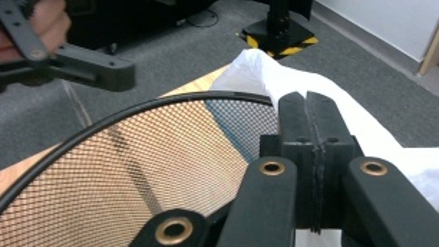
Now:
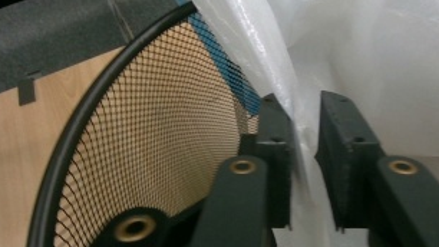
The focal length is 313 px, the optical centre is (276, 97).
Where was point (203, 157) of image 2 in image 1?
hidden
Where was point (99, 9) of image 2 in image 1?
[55, 94]
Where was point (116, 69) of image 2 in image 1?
[7, 197]
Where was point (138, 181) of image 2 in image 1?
out of view
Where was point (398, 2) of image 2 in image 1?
[233, 119]
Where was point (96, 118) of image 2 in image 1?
[31, 217]
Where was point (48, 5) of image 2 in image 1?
out of view
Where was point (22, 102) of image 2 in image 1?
out of view
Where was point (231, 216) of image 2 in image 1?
on the gripper
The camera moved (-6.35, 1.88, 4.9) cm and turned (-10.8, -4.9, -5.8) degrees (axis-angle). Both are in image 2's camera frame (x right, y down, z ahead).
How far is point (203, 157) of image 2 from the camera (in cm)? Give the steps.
In image 1: hidden, so can't triangulate
Depth ≈ 40.2 cm
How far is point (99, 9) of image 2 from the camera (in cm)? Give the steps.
In image 1: (55, 94)
Lens distortion: small
With the camera's turn undone = (55, 94) rotated by (10.8, 4.9, 5.8) degrees = (92, 15)
Shift in x = 92 - 99 = -7 px, too small to triangulate
Depth ≈ 139.6 cm
